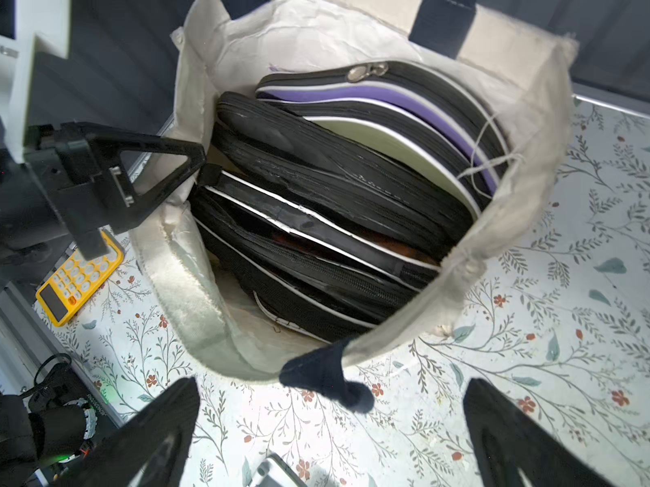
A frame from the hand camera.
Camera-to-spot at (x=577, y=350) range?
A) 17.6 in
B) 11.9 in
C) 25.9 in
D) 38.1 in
B
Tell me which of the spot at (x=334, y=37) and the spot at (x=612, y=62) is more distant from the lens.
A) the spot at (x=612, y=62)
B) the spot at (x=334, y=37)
A
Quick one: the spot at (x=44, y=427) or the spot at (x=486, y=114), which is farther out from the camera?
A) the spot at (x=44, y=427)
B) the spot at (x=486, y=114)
A
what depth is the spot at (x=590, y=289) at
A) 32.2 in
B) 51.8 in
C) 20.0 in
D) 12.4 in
D
